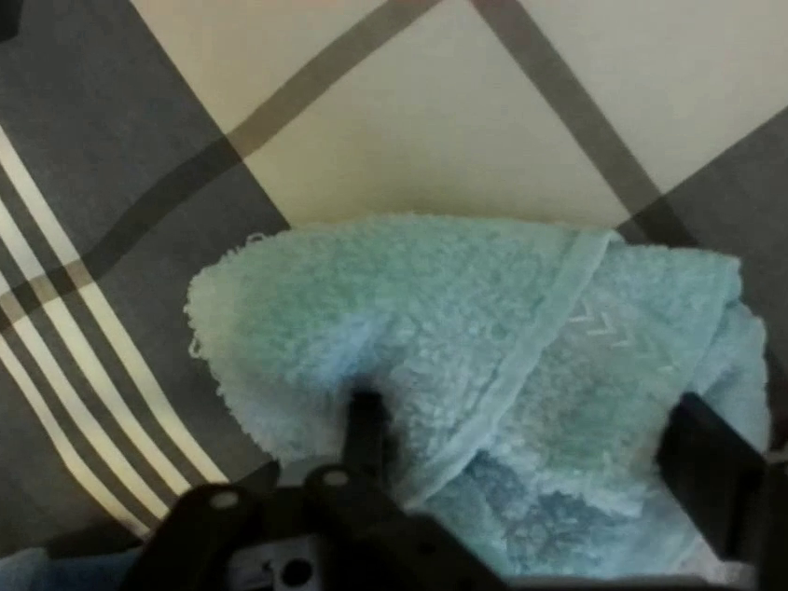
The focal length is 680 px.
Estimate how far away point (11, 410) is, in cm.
20.6
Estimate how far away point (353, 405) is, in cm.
15.0
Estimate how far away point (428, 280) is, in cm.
15.3
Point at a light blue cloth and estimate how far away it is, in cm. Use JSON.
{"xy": [489, 345], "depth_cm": 15.0}
